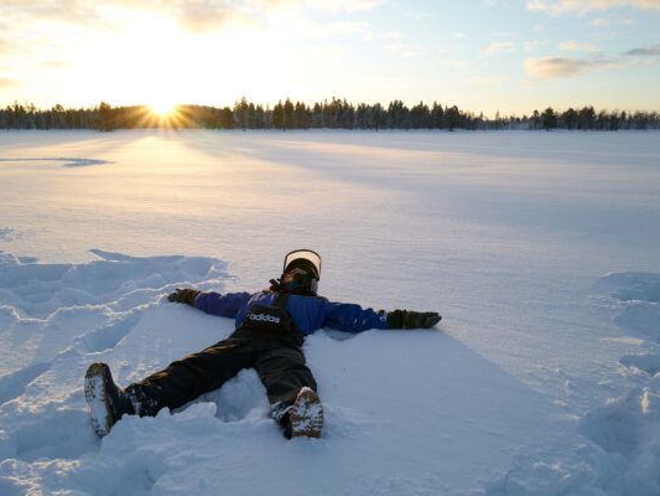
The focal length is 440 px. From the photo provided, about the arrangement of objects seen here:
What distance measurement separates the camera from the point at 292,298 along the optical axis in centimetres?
355

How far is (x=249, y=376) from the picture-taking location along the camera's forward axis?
293cm

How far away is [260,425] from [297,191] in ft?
31.8

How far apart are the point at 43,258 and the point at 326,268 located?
11.4ft

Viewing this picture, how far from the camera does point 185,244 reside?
6067mm

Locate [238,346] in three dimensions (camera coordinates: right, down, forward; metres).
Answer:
(-0.65, 0.70, 3.07)

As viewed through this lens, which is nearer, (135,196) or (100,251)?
(100,251)

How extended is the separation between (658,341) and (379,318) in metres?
2.17

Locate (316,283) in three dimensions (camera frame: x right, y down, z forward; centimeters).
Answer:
(-12, 32, 391)

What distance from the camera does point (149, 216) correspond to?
801cm

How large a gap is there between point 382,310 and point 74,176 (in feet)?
47.1

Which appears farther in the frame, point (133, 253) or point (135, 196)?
point (135, 196)

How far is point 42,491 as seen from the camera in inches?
77.4

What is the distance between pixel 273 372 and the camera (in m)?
2.82

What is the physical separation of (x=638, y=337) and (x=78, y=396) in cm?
408

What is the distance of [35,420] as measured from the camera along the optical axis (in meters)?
2.44

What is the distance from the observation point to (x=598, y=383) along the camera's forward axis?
2.82m

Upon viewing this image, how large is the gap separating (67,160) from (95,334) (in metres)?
21.2

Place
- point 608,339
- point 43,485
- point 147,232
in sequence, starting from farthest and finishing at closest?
point 147,232 > point 608,339 > point 43,485

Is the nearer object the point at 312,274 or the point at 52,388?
the point at 52,388

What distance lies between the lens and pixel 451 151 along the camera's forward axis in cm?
3049

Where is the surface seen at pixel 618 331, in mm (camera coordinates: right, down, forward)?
(2358, 683, 3576)

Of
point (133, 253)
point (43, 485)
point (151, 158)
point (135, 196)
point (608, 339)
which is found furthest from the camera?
point (151, 158)
